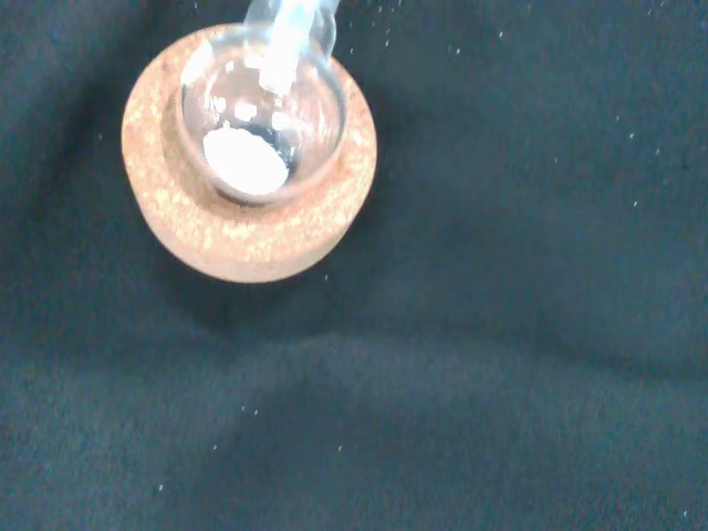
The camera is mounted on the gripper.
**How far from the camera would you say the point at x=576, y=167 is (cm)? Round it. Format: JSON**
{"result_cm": 26}

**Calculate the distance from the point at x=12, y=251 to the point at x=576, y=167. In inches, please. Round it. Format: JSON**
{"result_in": 8}

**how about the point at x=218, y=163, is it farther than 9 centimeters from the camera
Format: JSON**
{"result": true}

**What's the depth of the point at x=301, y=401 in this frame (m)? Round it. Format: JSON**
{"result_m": 0.22}

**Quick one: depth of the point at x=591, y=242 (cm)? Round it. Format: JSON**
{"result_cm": 25}

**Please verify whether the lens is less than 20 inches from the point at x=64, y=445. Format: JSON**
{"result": true}

